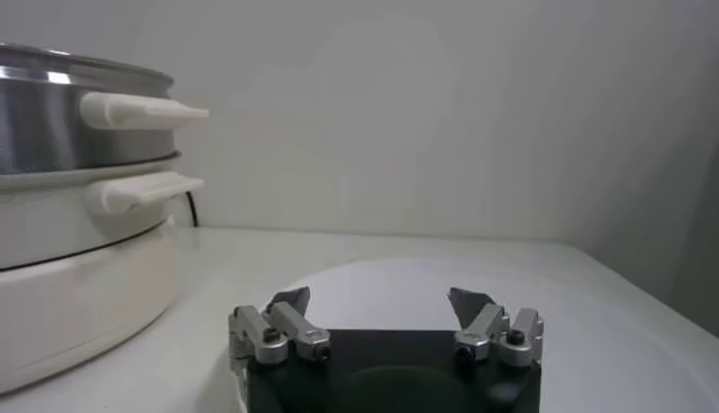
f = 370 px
required jaw opening for the cream side handle located at <140, 113>: 2.3cm
the cream side handle located at <140, 113> length estimate: 9.1cm
